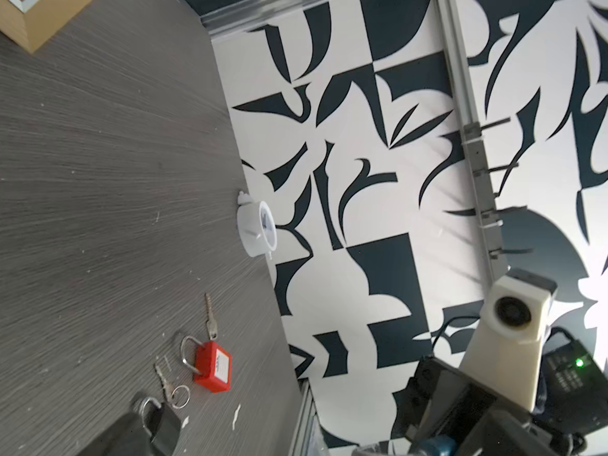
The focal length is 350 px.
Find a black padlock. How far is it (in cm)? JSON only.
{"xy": [162, 422], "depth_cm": 28.2}
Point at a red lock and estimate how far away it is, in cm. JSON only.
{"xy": [213, 362], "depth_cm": 36.6}
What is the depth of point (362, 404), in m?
0.782
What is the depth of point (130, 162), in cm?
33.4
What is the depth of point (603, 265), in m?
0.678
